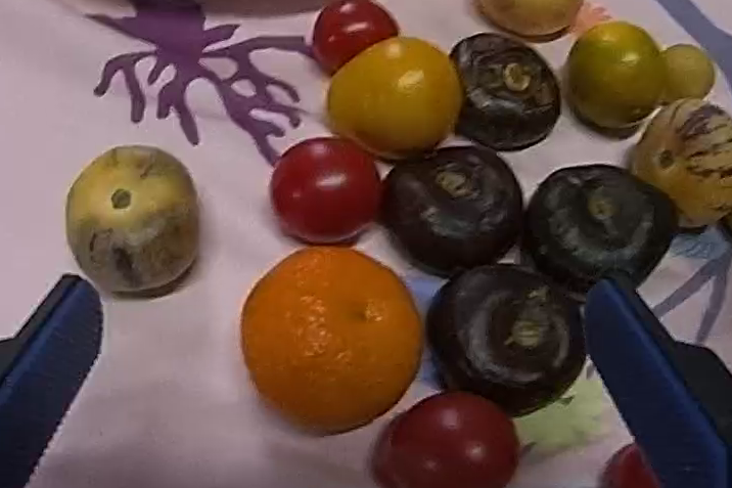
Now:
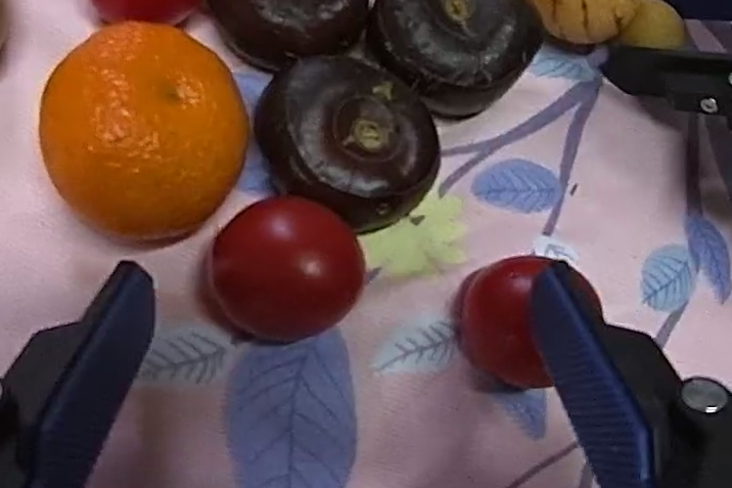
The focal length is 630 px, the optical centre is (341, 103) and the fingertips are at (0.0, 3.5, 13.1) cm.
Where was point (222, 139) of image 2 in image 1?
[402, 348]
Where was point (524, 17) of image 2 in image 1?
[660, 211]
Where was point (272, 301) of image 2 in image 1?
[440, 477]
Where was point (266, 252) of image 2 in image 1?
[437, 440]
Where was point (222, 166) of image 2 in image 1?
[402, 370]
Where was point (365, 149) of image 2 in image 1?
[523, 347]
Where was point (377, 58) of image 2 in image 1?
[533, 261]
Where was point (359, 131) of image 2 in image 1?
[518, 331]
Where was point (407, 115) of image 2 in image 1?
[560, 313]
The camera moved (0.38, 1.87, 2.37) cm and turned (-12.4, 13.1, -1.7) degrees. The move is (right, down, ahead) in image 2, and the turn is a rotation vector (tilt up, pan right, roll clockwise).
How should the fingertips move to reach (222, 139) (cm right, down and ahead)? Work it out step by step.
Same point in image 1: (402, 348)
Lens distortion: too large to triangulate
Estimated depth ≈ 12.3 cm
Right of the camera = (x - centre x) × depth / focal length = (222 - 341) × 12.3 / 630 = -2.3 cm
Down from the camera = (y - centre y) × depth / focal length = (139 - 103) × 12.3 / 630 = 0.7 cm
From the fingertips = (right, down, depth) - fingertips = (-2.3, 0.7, 12.3) - (0.0, 3.5, 13.1) = (-2.3, -2.8, -0.8) cm
Would the fingertips close on that exact spot? no
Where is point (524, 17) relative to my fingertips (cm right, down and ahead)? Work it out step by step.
Same point in image 1: (660, 211)
Lens distortion: too large to triangulate
Estimated depth ≈ 16.7 cm
Right of the camera ≈ 5.1 cm
Down from the camera ≈ -2.4 cm
From the fingertips = (right, down, depth) - fingertips = (5.1, -2.4, 16.7) - (0.0, 3.5, 13.1) = (5.1, -5.9, 3.6) cm
Would the fingertips close on that exact spot? no
